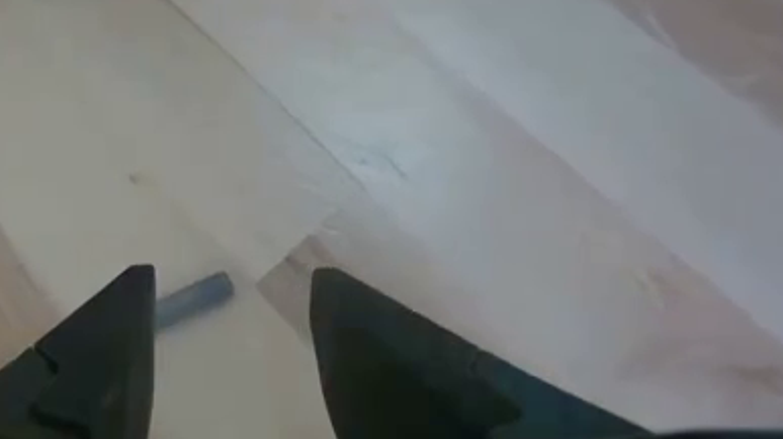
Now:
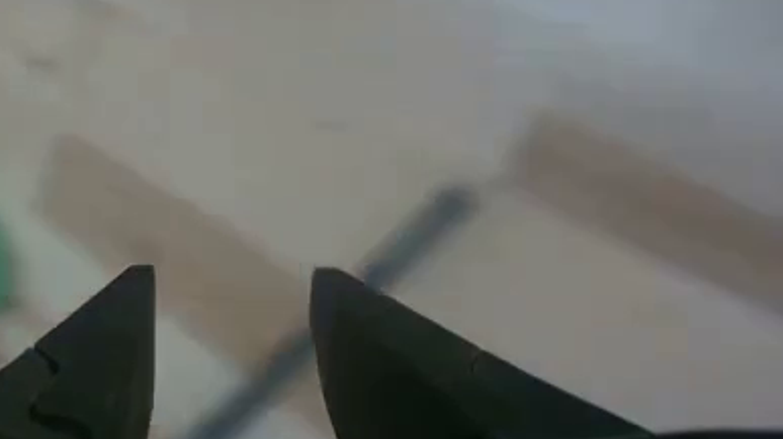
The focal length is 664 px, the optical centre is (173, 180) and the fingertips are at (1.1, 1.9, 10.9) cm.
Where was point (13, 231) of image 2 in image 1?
out of view
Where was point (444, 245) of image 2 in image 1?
[198, 324]
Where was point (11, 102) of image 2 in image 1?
out of view
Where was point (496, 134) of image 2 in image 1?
[274, 242]
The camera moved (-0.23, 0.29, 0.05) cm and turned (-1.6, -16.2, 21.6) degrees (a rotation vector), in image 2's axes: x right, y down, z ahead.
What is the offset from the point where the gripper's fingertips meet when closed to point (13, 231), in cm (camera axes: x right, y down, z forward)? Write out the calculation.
Same point in image 1: out of view, so can't triangulate
Estimated depth ≈ 28.3 cm
Right of the camera = (x − centre x) × depth ÷ focal length = (13 − 173) × 28.3 ÷ 664 = -6.8 cm
Down from the camera = (y − centre y) × depth ÷ focal length = (231 − 180) × 28.3 ÷ 664 = 2.2 cm
Offset = (right, down, depth) − fingertips = (-6.8, 2.2, 28.3) − (1.1, 1.9, 10.9) = (-7.9, 0.3, 17.4) cm
Would closing now pinch that exact spot? no
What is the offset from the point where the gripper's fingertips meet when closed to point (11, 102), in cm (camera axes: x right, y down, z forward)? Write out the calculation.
Same point in image 1: out of view, so can't triangulate
Estimated depth ≈ 28.7 cm
Right of the camera = (x − centre x) × depth ÷ focal length = (11 − 173) × 28.7 ÷ 664 = -7.0 cm
Down from the camera = (y − centre y) × depth ÷ focal length = (102 − 180) × 28.7 ÷ 664 = -3.4 cm
Offset = (right, down, depth) − fingertips = (-7.0, -3.4, 28.7) − (1.1, 1.9, 10.9) = (-8.1, -5.3, 17.8) cm
Would closing now pinch that exact spot? no
